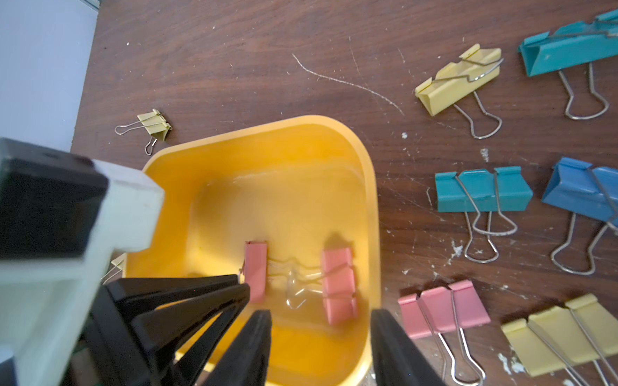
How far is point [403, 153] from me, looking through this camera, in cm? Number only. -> 19.7
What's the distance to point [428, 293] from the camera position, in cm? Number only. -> 16.9
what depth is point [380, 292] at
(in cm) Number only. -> 12.9
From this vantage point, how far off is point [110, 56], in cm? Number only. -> 48.9
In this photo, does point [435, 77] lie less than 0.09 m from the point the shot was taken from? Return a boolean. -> false
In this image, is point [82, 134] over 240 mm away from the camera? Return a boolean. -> true
